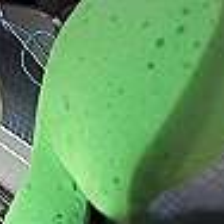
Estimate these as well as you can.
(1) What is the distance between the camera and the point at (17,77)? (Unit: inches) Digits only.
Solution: 37.9
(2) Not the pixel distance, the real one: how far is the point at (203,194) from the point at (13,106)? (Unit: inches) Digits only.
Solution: 37.7
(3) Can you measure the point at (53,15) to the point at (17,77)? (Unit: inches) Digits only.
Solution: 25.7
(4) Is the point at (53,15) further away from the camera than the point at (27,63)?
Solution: No.
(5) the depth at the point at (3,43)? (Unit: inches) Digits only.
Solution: 36.2
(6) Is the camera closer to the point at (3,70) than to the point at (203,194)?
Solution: No.
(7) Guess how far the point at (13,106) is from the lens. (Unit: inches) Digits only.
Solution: 41.5
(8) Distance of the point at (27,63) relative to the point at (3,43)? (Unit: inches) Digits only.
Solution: 5.6
